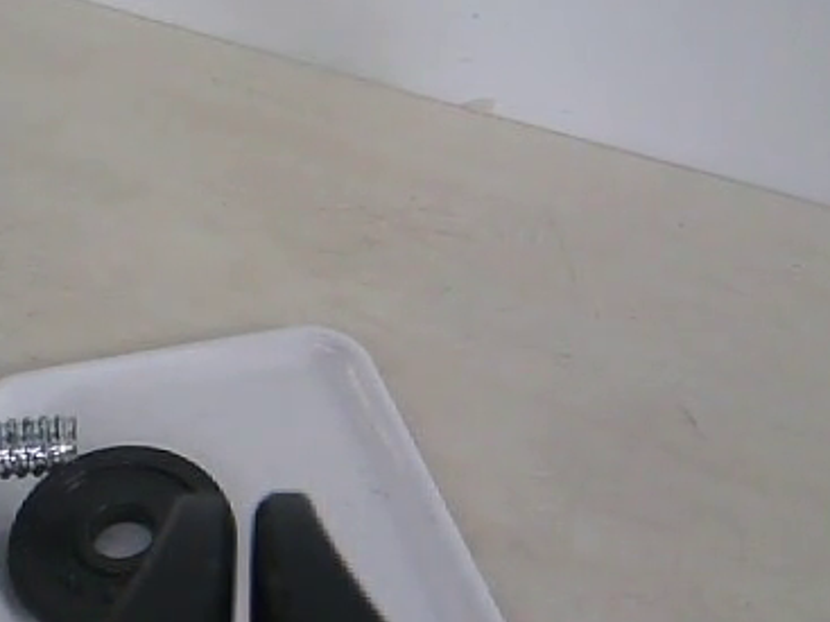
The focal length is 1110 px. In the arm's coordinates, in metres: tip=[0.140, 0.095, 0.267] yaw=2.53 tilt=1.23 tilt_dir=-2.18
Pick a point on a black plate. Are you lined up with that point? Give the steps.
Black plate: at (109, 543)
Where the gripper would land if it went straight down: below the picture
Error right in the picture: about -0.059 m
Error up in the picture: about 0.213 m
Picture right, in the arm's axes = (cos(yaw), sin(yaw)) = (cos(2.53), sin(2.53)) = (-0.819, 0.574)
Picture up, in the arm's axes = (-sin(yaw), cos(yaw)) = (-0.574, -0.819)
Move = error right * picture right + error up * picture up = -0.059 * (-0.819, 0.574) + 0.213 * (-0.574, -0.819) = (-0.074, -0.208) m
Target = tip + move = (0.140, 0.095) + (-0.074, -0.208) = (0.066, -0.113) m
Length of the move = sqrt((-0.074)^2 + (-0.208)^2) = 0.221 m
Lined up (within 0.02 m)? 0.221 >= 0.02, so no
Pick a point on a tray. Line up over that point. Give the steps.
Tray: at (376, 458)
Where the gripper would land if it went straight down: below the picture
Error right in the picture: about 0.058 m
Error up in the picture: about 0.263 m
Picture right, in the arm's axes = (cos(yaw), sin(yaw)) = (cos(2.53), sin(2.53)) = (-0.819, 0.574)
Picture up, in the arm's axes = (-sin(yaw), cos(yaw)) = (-0.574, -0.819)
Move = error right * picture right + error up * picture up = 0.058 * (-0.819, 0.574) + 0.263 * (-0.574, -0.819) = (-0.198, -0.182) m
Target = tip + move = (0.140, 0.095) + (-0.198, -0.182) = (-0.058, -0.087) m
Length of the move = sqrt((-0.198)^2 + (-0.182)^2) = 0.269 m
Lined up before the move (within 0.02 m)? 0.269 >= 0.02, so no
